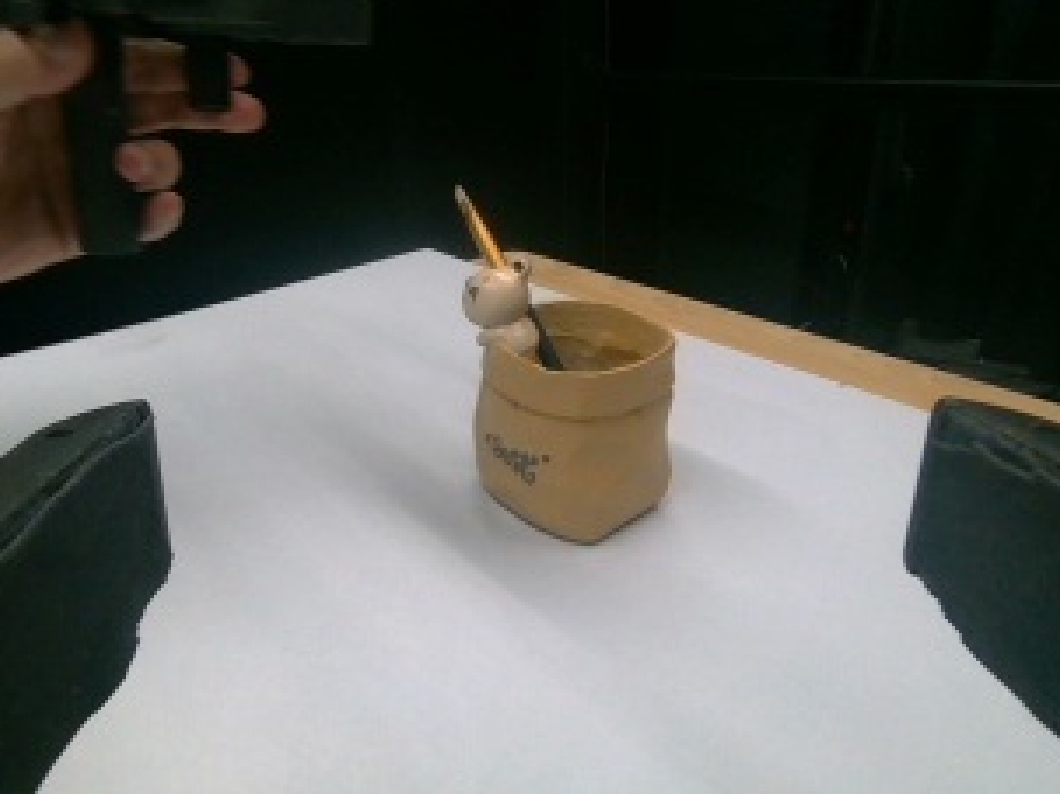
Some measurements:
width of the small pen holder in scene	7.6cm
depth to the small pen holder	28.4cm
